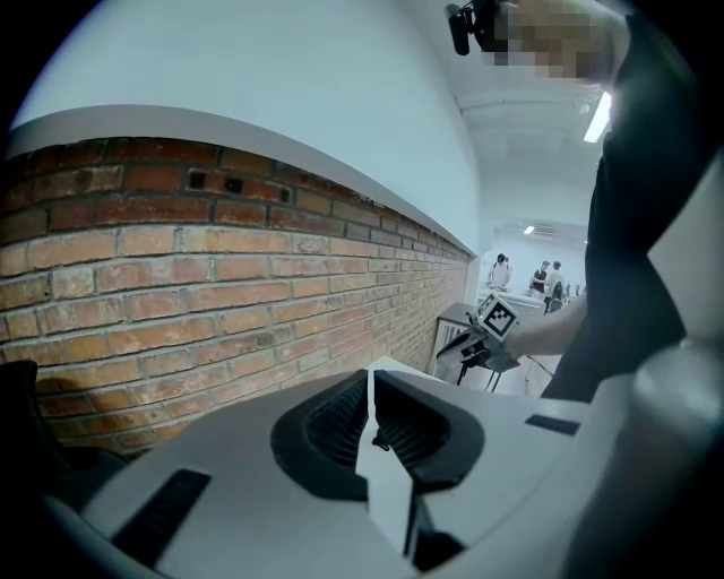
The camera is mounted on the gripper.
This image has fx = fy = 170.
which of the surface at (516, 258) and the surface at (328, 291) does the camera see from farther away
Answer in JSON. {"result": "surface at (516, 258)"}
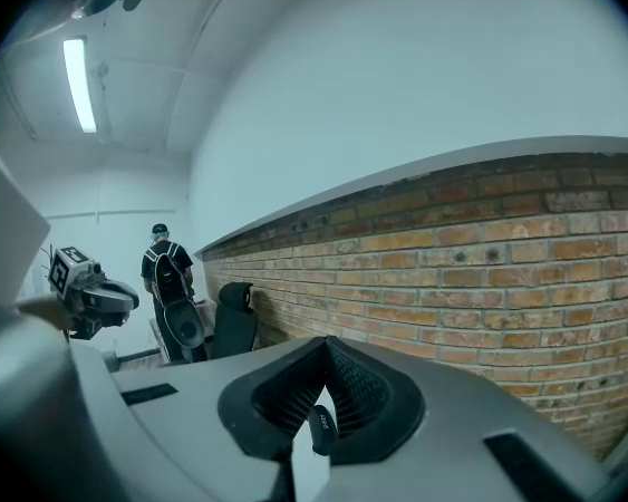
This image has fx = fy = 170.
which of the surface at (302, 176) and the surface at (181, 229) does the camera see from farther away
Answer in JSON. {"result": "surface at (181, 229)"}
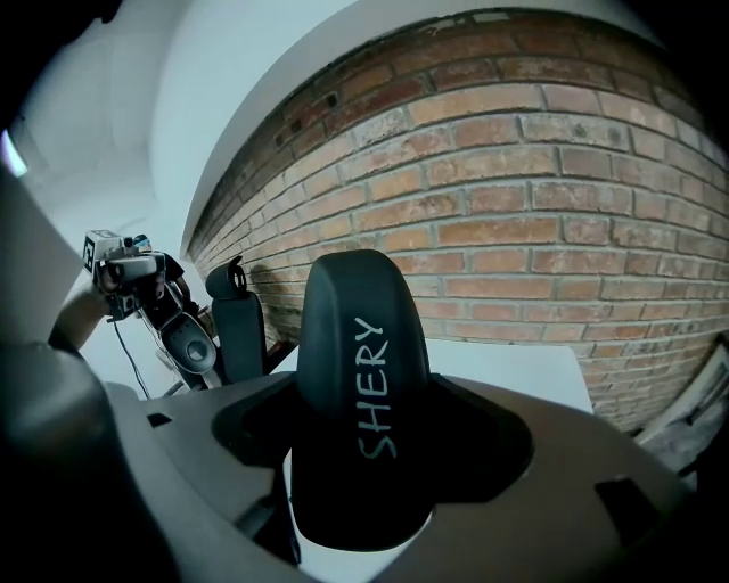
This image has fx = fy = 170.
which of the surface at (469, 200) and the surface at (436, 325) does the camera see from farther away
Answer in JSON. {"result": "surface at (436, 325)"}
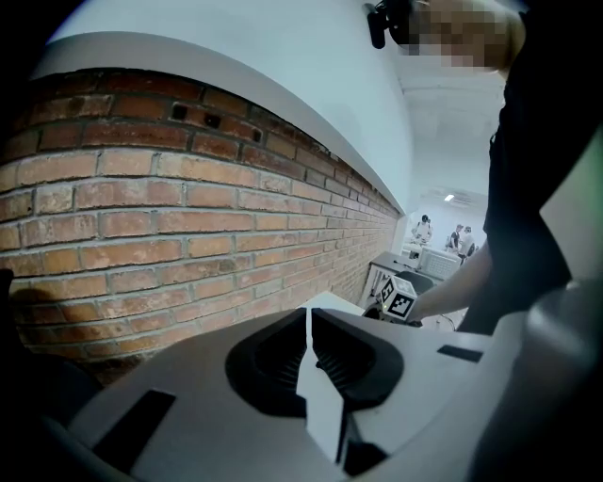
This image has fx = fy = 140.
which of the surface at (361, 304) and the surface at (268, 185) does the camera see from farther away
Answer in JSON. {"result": "surface at (361, 304)"}
